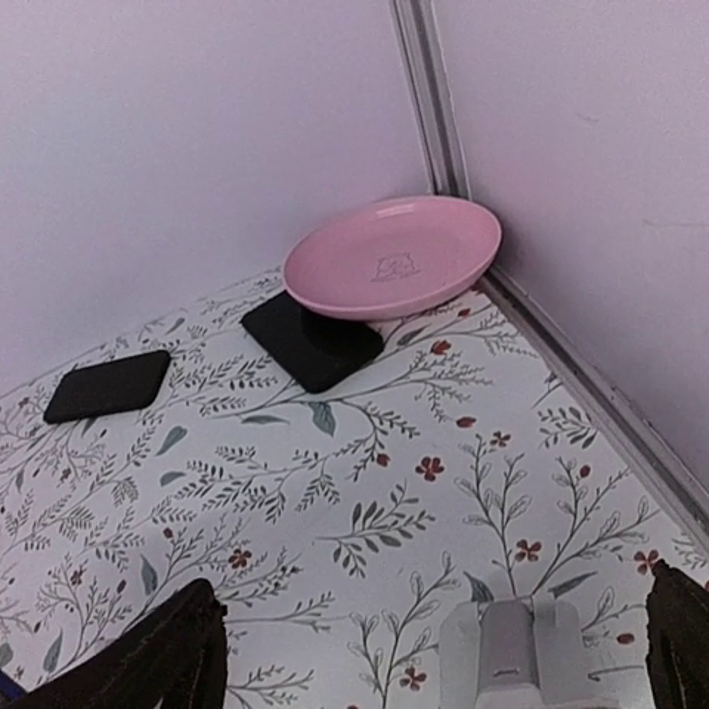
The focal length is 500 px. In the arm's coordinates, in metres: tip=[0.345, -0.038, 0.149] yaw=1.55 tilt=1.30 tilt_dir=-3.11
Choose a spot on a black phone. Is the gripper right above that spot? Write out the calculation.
Black phone: at (316, 347)
Going straight down, the gripper lands at: (478, 679)
Error right in the image ≈ -0.114 m
Error up in the image ≈ 0.261 m
Image right, in the arm's axes = (cos(yaw), sin(yaw)) = (cos(1.55), sin(1.55)) = (0.021, 1.000)
Image up, in the arm's axes = (-sin(yaw), cos(yaw)) = (-1.000, 0.021)
Move = error right · image right + error up · image up = -0.114 · (0.021, 1.000) + 0.261 · (-1.000, 0.021) = (-0.263, -0.109) m
Target = tip + move = (0.345, -0.038) + (-0.263, -0.109) = (0.082, -0.147) m
Length of the move = √((-0.263)² + (-0.109)²) = 0.285 m
Lined up (within 0.02 m)? 0.285 ≥ 0.02, so no
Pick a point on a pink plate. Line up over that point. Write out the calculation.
Pink plate: at (395, 257)
Going straight down, the gripper lands at: (478, 679)
Error right in the image ≈ -0.055 m
Error up in the image ≈ 0.371 m
Image right, in the arm's axes = (cos(yaw), sin(yaw)) = (cos(1.55), sin(1.55)) = (0.021, 1.000)
Image up, in the arm's axes = (-sin(yaw), cos(yaw)) = (-1.000, 0.021)
Move = error right · image right + error up · image up = -0.055 · (0.021, 1.000) + 0.371 · (-1.000, 0.021) = (-0.372, -0.047) m
Target = tip + move = (0.345, -0.038) + (-0.372, -0.047) = (-0.027, -0.085) m
Length of the move = √((-0.372)² + (-0.047)²) = 0.375 m
Lined up to begin with (within 0.02 m)? 0.375 ≥ 0.02, so no
